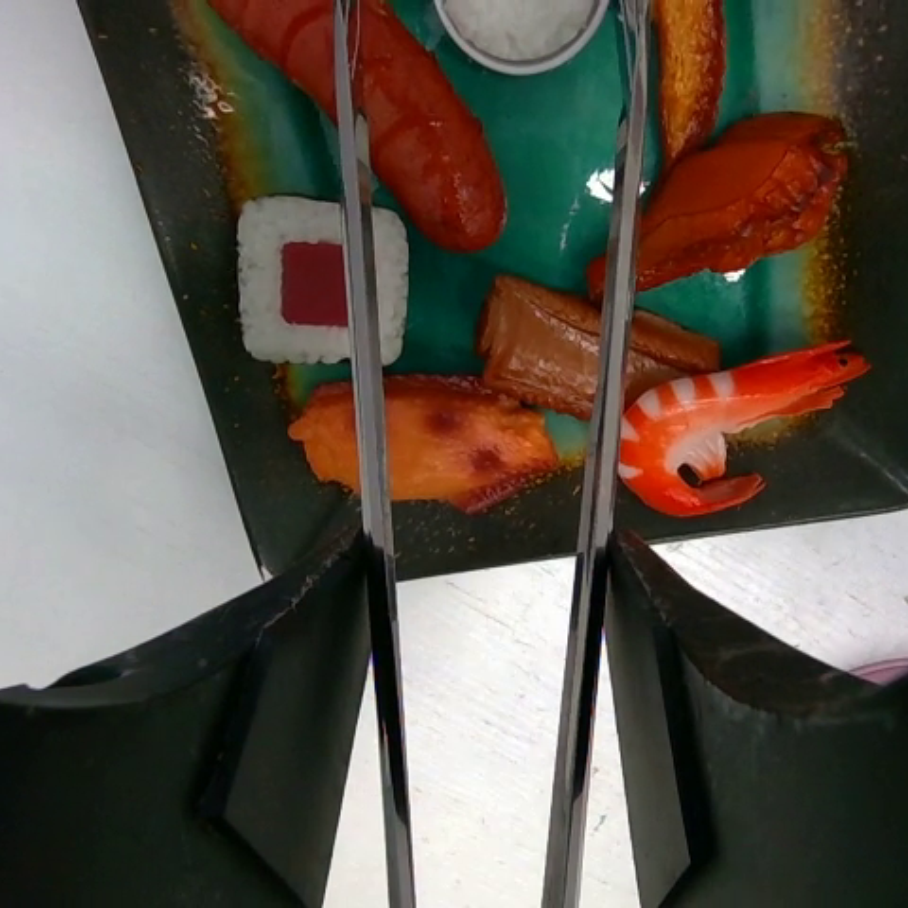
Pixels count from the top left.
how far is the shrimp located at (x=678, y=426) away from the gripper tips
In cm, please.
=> 7.8
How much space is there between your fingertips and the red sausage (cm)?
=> 9.7
